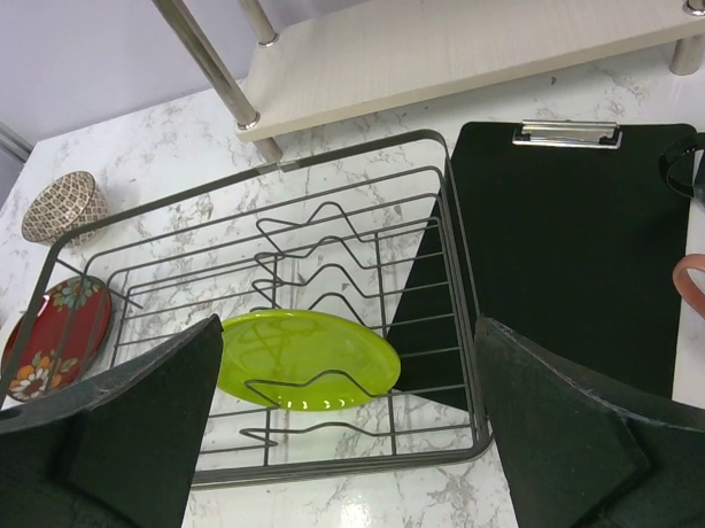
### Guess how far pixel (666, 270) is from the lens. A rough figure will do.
355 millimeters

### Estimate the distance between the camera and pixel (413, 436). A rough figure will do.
356 millimeters

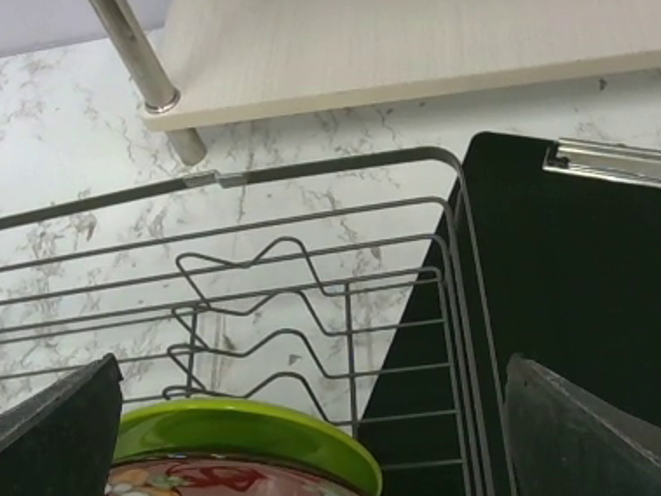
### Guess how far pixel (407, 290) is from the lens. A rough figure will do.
475 millimeters

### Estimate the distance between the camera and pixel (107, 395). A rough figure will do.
138 millimeters

